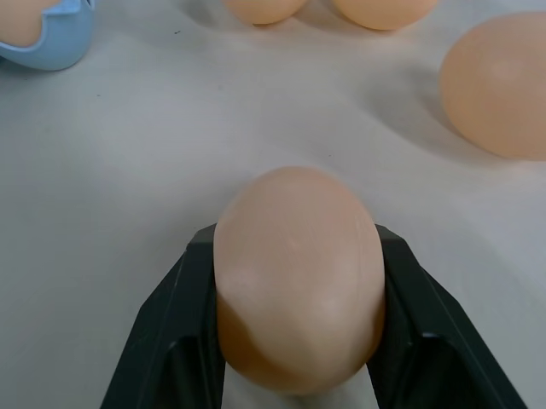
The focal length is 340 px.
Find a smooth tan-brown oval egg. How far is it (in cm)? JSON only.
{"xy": [300, 273], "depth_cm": 6.1}
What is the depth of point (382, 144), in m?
0.13
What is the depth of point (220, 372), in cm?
6.7
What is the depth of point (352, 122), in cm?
13.5
